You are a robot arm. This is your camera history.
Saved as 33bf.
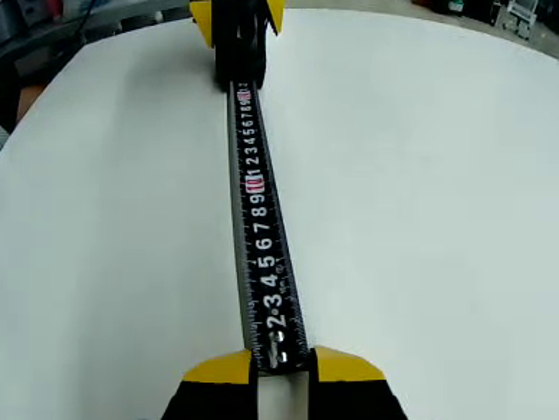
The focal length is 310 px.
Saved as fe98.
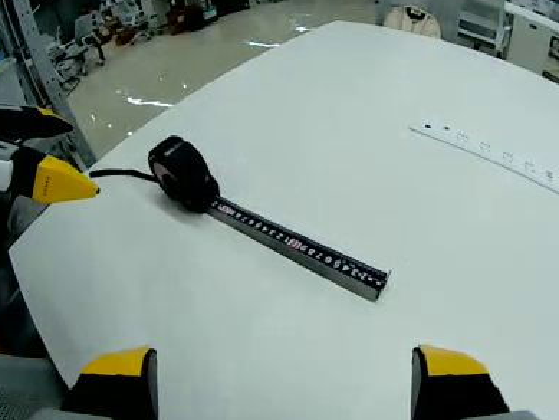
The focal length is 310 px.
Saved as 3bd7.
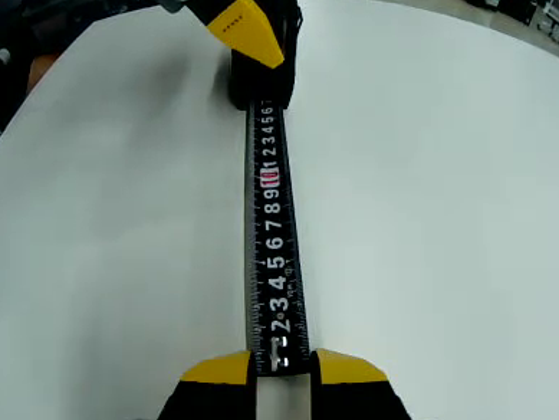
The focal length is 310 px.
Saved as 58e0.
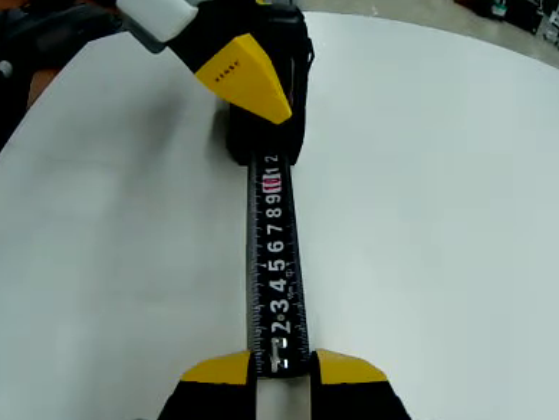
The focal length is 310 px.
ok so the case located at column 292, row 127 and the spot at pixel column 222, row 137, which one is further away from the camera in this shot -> The spot at pixel column 222, row 137.
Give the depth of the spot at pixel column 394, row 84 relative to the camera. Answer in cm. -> 25.2cm.
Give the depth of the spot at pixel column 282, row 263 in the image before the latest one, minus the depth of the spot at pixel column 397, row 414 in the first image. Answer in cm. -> 6.8cm.
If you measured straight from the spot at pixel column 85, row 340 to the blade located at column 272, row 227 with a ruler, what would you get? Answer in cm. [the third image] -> 11.8cm.
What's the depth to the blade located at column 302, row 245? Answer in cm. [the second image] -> 31.4cm.
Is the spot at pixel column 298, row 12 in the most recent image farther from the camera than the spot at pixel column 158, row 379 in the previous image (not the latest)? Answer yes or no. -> Yes.
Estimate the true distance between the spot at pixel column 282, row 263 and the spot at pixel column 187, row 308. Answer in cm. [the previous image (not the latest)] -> 5.4cm.
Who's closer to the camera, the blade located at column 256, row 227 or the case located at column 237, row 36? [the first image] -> The blade.
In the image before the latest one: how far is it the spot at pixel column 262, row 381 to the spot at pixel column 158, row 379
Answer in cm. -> 5.0cm.
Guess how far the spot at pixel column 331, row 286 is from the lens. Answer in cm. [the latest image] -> 14.8cm.
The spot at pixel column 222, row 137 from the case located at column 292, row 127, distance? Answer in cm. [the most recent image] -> 6.4cm.
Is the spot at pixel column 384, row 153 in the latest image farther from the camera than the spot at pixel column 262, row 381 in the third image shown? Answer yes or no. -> Yes.
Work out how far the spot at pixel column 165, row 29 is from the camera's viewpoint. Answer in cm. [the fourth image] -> 10.1cm.
